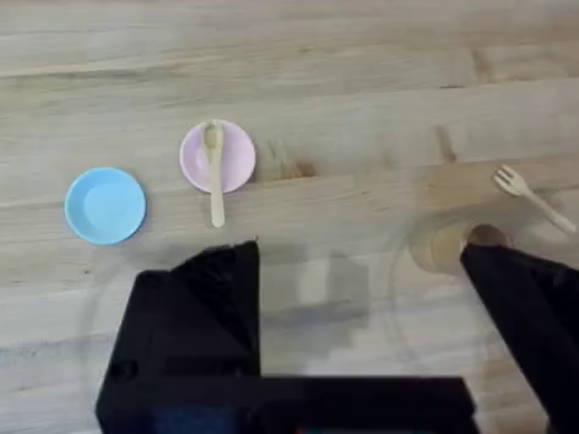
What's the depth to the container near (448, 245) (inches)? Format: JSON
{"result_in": 18.6}
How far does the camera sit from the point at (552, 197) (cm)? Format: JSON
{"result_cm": 53.8}
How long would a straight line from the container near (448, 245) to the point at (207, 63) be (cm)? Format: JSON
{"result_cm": 32.2}
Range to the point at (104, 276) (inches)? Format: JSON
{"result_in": 17.3}
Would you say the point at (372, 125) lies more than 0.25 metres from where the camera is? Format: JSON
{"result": true}
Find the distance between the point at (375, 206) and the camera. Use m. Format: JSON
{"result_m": 0.499}
